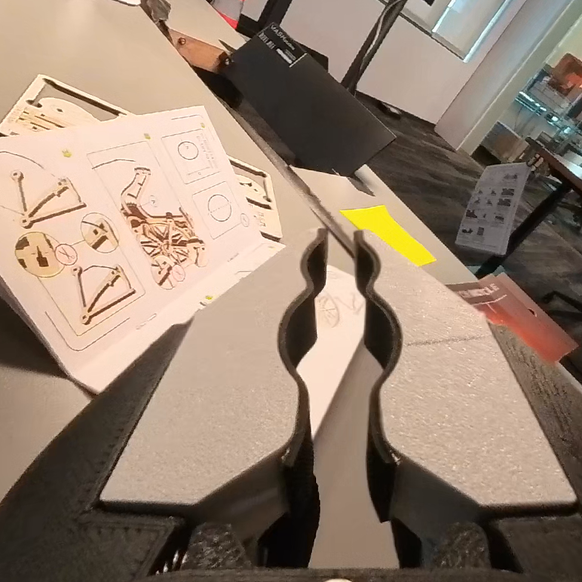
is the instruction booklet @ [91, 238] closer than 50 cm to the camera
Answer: Yes
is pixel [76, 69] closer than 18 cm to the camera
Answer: No
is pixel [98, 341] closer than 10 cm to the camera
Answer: No
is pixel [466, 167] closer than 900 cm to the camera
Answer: Yes
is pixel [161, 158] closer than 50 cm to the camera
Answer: Yes
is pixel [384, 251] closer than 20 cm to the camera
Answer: Yes
